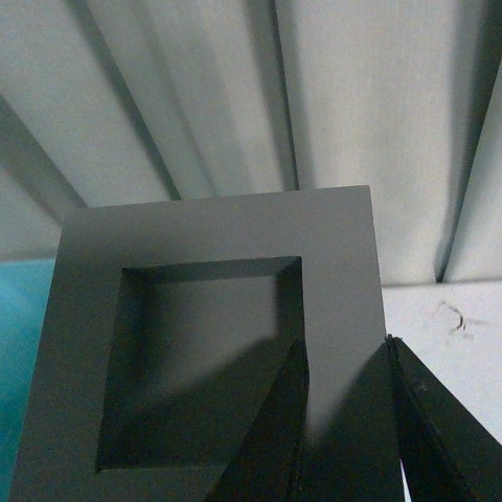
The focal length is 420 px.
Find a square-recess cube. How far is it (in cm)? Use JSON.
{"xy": [181, 303], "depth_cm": 11.6}
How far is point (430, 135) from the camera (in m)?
0.246
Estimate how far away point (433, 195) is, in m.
0.286
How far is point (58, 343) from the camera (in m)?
0.102
